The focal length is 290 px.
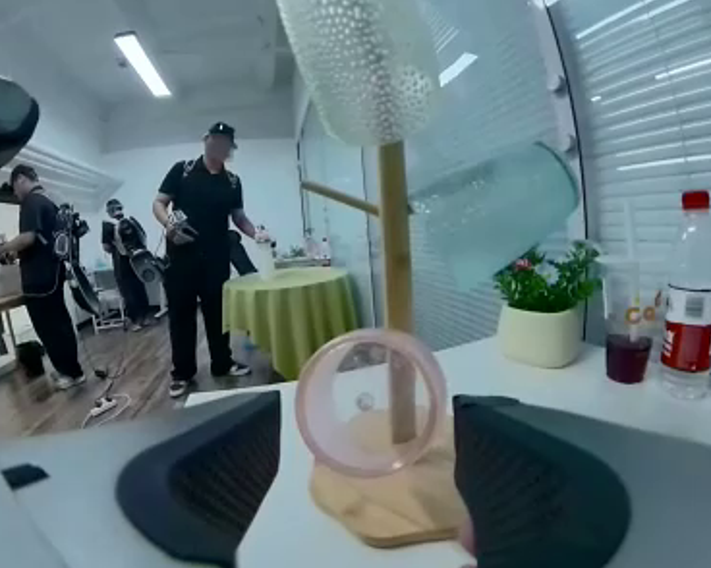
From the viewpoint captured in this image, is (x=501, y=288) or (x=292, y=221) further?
(x=292, y=221)

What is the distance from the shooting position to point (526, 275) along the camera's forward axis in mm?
387

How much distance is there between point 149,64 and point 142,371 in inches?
113.08

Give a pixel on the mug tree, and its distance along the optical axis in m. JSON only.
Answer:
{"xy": [397, 269], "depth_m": 0.202}

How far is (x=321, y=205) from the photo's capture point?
2581 millimetres

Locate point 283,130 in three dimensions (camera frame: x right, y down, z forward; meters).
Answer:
(-1.101, -2.272, 3.935)

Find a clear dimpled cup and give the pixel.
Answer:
(350, 33)

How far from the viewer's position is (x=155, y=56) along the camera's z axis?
2.52m

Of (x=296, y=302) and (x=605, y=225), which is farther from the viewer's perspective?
(x=296, y=302)

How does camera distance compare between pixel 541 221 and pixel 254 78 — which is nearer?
pixel 541 221

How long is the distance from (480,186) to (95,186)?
5.03 meters

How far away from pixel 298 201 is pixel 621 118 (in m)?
4.17

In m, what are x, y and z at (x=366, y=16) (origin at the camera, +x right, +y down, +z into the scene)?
(0.004, -0.105, 0.088)

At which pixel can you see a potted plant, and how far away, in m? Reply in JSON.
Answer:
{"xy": [543, 290], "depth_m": 0.380}

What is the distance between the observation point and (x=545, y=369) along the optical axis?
1.186ft

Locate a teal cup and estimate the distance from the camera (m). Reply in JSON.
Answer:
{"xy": [499, 211], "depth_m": 0.166}

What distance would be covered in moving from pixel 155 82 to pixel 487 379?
3.83m

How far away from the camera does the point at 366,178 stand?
1371 millimetres

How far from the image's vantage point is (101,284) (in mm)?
3363

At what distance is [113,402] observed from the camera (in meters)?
1.59

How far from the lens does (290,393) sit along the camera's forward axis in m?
0.38
